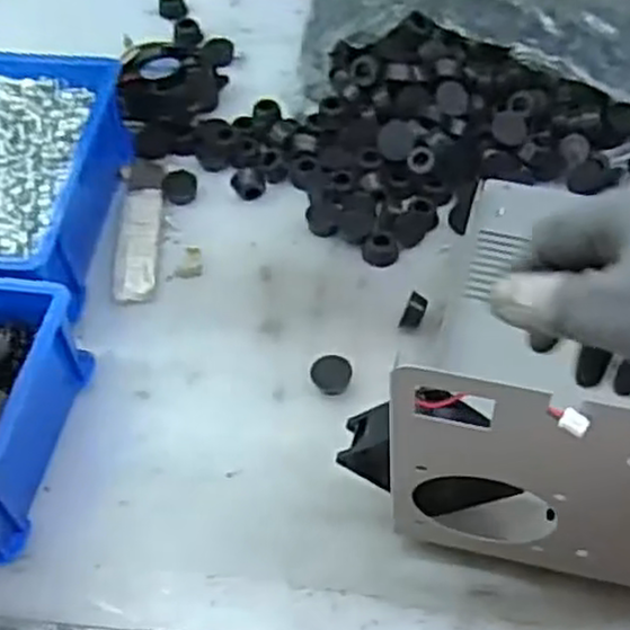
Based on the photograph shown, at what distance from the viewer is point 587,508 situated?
33.4 centimetres

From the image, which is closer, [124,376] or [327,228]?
[124,376]

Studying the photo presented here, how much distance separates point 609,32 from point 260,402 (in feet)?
1.19

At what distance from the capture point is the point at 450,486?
0.41m

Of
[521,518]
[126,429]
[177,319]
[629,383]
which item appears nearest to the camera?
[629,383]

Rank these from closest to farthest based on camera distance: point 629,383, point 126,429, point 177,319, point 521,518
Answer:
point 629,383 → point 521,518 → point 126,429 → point 177,319

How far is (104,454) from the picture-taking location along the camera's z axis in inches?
18.74

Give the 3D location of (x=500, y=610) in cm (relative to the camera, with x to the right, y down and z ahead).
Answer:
(9.6, 15.4, 39.3)

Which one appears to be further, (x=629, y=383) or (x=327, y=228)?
(x=327, y=228)

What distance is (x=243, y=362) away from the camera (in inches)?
20.08

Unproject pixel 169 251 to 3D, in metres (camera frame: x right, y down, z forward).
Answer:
(-0.095, -0.039, 0.570)

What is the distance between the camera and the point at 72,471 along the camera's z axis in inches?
18.56

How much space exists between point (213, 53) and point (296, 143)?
122mm

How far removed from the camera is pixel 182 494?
0.46 metres

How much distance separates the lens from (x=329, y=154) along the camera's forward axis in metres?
0.60

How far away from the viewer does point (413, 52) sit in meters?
0.62

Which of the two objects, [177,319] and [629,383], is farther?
[177,319]

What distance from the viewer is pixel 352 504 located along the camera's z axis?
0.44 m

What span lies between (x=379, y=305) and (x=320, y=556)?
0.585 ft

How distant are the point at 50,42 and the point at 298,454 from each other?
45.9 centimetres

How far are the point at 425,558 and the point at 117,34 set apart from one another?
20.72 inches

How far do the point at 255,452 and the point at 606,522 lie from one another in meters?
0.21

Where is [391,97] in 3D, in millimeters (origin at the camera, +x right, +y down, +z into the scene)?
(57, -150, 598)
